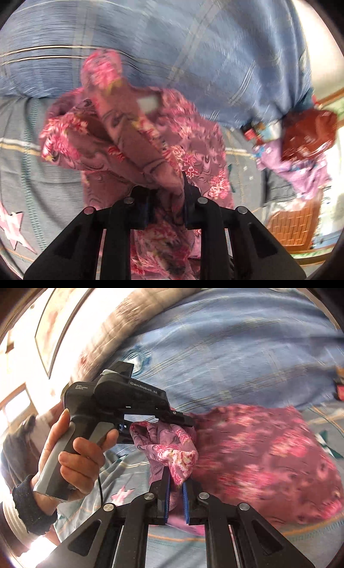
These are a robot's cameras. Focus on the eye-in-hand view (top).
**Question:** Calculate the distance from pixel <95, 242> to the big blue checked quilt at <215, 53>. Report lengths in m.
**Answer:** 0.246 m

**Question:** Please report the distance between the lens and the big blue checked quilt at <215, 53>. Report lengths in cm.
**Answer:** 16.1 cm

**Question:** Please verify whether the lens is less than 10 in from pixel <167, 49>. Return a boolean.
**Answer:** True

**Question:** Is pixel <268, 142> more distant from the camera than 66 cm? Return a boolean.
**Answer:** False

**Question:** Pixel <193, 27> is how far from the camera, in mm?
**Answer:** 120 mm

